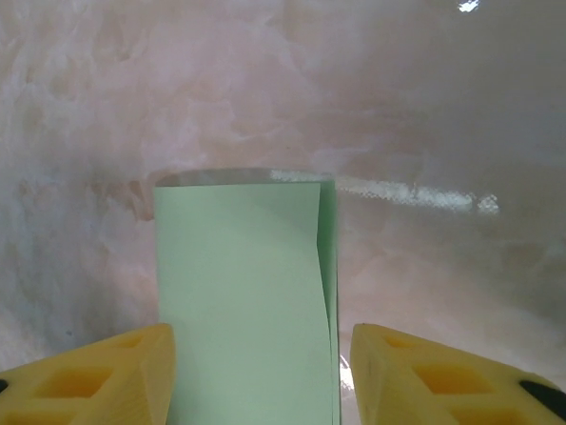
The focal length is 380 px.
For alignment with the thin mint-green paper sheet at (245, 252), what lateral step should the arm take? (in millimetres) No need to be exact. left: 7
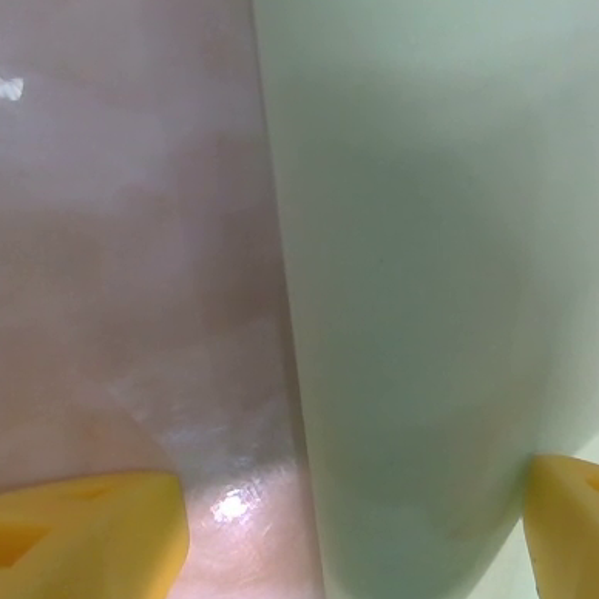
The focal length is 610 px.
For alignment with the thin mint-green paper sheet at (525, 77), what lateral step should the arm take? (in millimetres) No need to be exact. right: 23
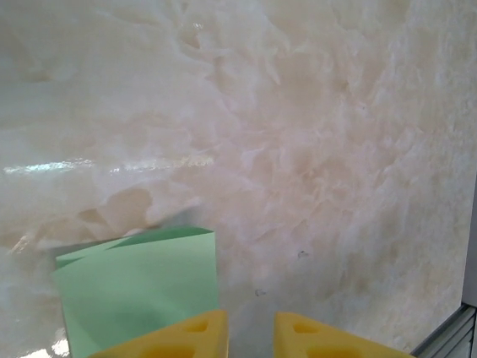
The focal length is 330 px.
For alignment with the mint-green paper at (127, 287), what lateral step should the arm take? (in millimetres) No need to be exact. left: 72
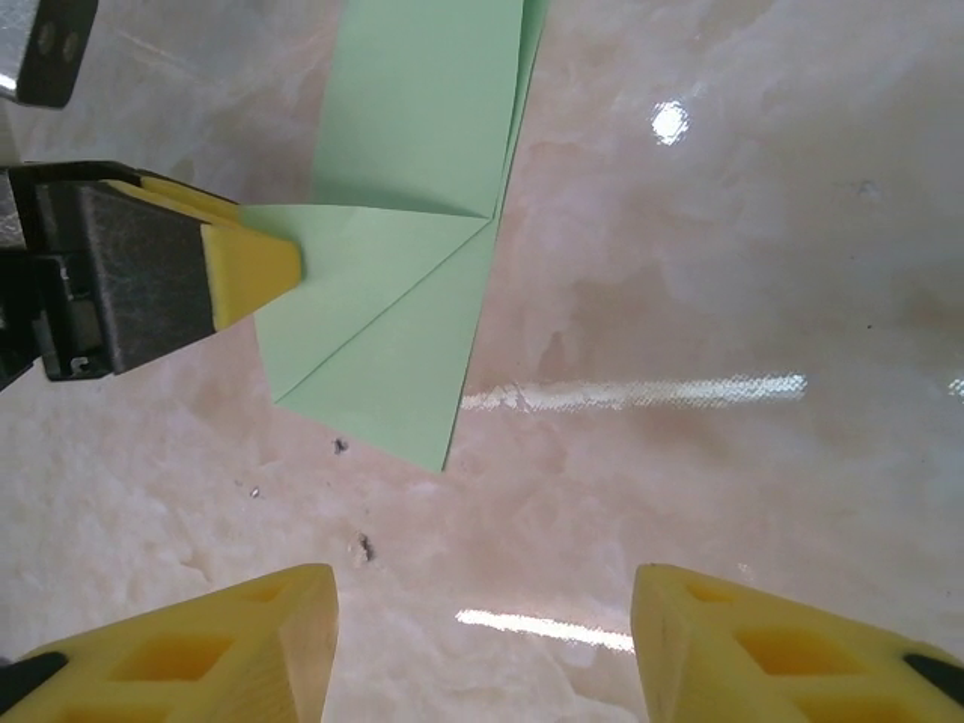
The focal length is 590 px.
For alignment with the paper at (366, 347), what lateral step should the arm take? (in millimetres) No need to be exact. left: 45
